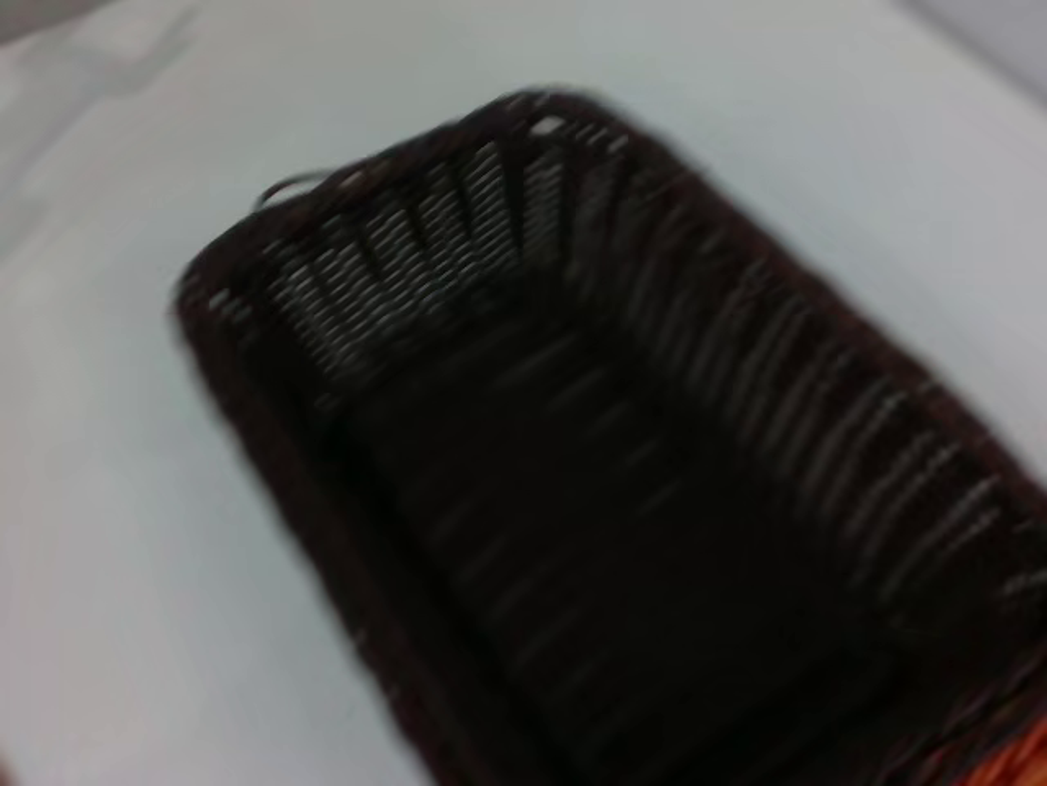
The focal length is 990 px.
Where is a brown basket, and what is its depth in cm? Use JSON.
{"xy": [622, 510], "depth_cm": 39.9}
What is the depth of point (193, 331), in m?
0.345
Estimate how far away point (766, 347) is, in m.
0.372
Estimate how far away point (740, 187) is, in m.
0.492
